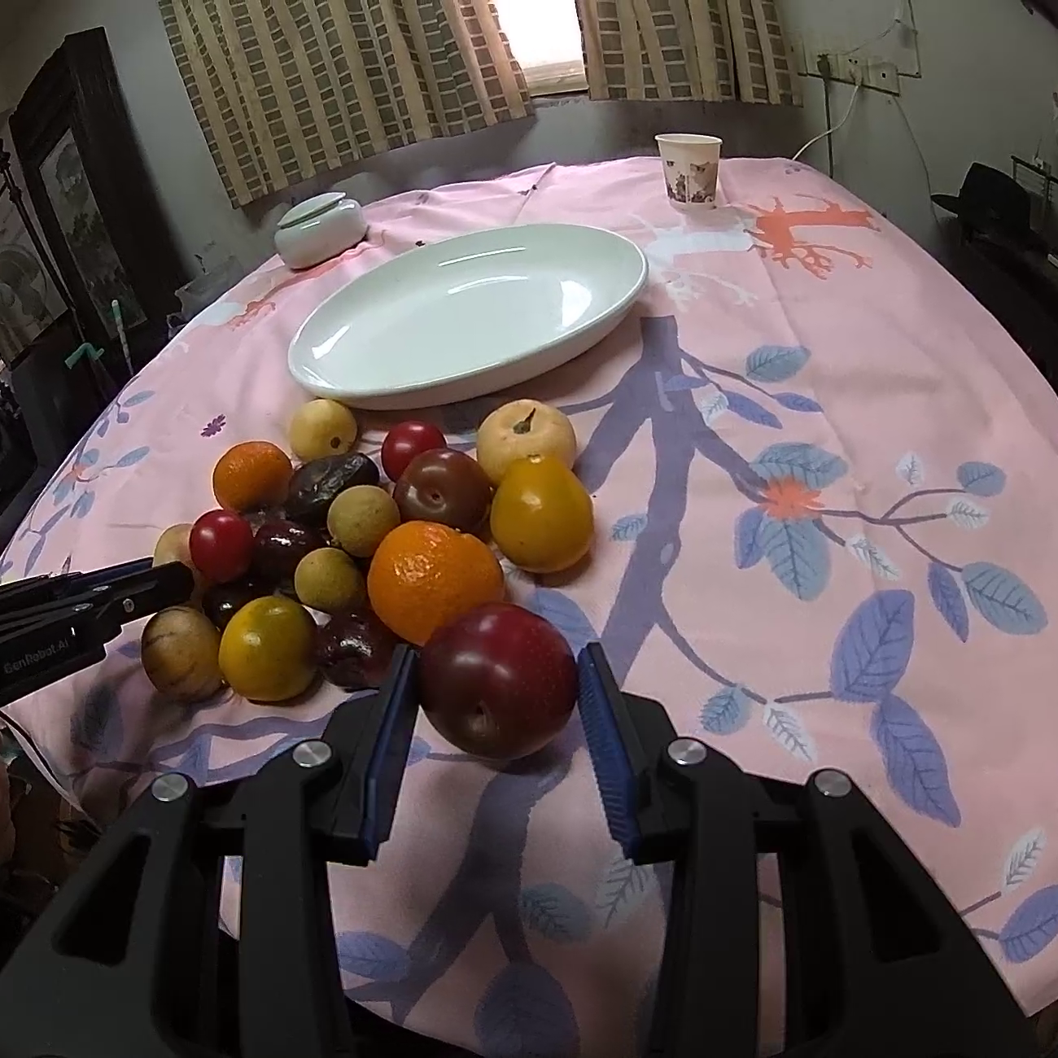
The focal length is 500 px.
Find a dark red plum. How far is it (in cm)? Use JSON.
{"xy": [496, 680], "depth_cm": 10.8}
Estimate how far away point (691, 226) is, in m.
0.388
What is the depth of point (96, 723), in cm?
17.3
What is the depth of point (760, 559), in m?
0.165
